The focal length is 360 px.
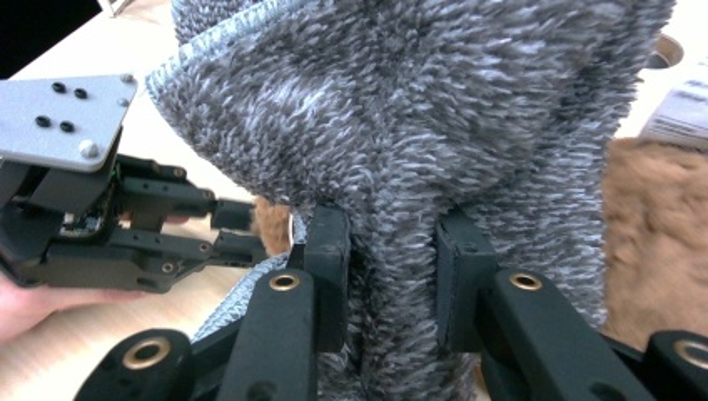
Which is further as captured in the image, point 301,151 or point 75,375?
point 75,375

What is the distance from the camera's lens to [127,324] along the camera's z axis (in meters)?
0.233

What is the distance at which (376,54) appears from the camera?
81 millimetres

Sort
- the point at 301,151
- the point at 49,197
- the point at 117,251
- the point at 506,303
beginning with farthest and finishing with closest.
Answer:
the point at 117,251 → the point at 49,197 → the point at 301,151 → the point at 506,303

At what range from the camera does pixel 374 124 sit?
0.280 ft

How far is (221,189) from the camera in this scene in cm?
27.9

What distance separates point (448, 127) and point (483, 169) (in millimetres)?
12

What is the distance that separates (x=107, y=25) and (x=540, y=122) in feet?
1.659

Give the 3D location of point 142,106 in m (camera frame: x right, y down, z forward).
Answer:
(-0.197, -0.088, 0.337)

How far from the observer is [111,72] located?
370 millimetres

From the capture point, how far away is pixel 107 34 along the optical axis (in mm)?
407

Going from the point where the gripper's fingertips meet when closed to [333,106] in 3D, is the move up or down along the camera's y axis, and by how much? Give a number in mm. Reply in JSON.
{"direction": "up", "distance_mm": 28}

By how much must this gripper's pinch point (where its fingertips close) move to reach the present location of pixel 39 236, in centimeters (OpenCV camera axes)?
(-14.9, 1.0, 4.8)

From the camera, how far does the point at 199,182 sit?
0.930ft

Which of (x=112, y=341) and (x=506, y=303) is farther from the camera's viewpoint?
(x=112, y=341)

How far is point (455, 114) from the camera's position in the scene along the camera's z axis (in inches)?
2.97

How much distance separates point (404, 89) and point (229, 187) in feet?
0.742

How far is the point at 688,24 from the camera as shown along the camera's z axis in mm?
308

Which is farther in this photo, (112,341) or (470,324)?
(112,341)

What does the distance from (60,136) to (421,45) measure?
14.7cm

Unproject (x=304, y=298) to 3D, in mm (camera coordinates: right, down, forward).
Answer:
(-9, 18, 65)

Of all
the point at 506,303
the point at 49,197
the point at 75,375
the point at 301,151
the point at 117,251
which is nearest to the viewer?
the point at 506,303

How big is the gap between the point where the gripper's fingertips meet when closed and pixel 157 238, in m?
0.140

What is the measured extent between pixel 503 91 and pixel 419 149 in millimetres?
20

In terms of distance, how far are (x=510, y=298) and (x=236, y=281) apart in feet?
0.676

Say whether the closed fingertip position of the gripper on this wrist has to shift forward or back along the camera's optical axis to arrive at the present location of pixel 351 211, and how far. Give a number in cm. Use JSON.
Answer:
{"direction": "back", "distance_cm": 2.2}

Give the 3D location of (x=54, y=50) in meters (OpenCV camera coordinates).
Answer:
(-0.334, -0.167, 0.403)
